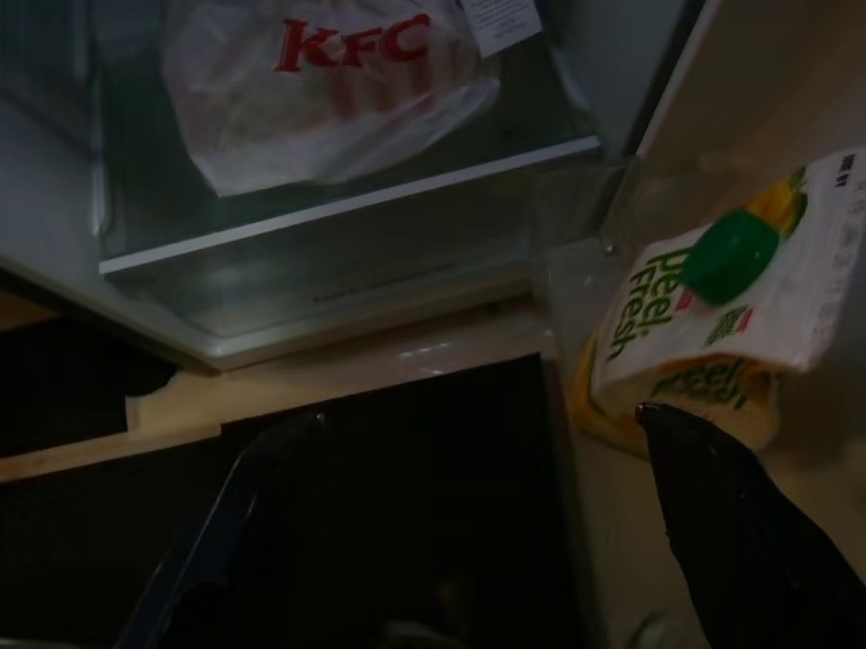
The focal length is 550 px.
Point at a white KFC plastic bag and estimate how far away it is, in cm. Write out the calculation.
Position in the image: (292, 91)
Opposite edges: (171, 98), (494, 98)
Size in pixels = 494 - 171 = 323 px
Actual size ~ 22.8 cm
Depth = focal length * actual size / size in pixels = 550 * 22.8 / 323 = 38.8 cm
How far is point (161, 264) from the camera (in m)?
0.43
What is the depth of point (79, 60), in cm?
46.2
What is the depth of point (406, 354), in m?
0.65
